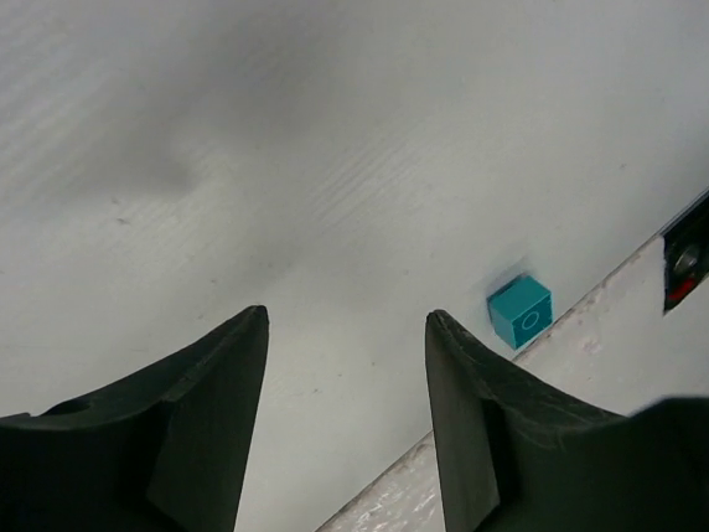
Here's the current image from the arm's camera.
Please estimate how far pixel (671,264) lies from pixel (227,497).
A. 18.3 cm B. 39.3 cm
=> B
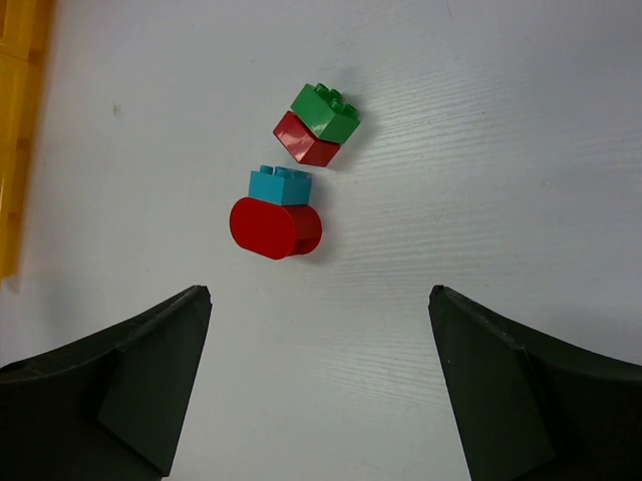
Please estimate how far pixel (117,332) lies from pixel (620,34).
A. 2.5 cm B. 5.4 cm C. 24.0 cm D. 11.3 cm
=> C
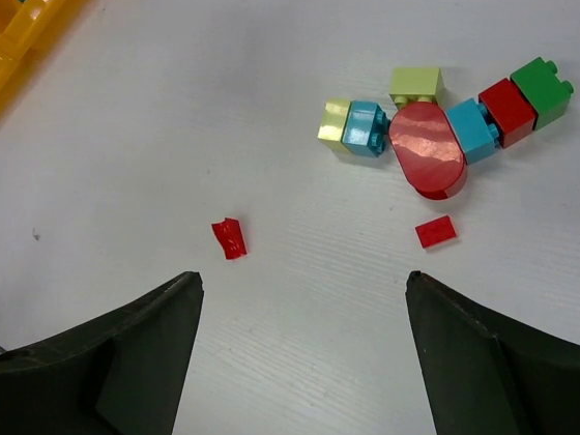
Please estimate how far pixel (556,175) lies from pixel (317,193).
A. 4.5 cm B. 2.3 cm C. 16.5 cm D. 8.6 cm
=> C
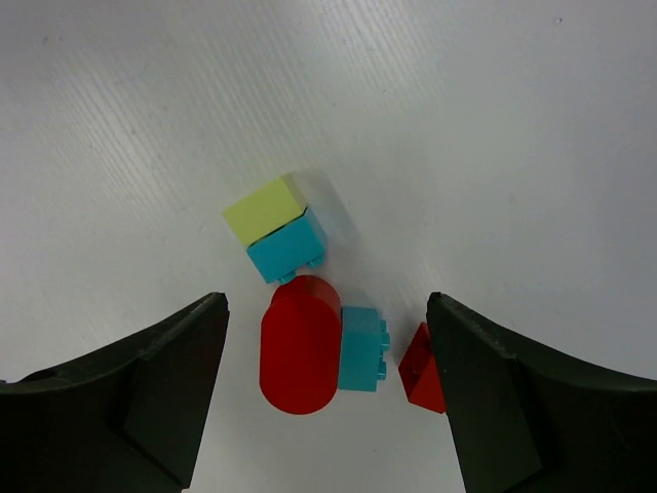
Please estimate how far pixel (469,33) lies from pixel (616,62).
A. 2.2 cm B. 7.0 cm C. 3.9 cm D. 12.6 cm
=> B
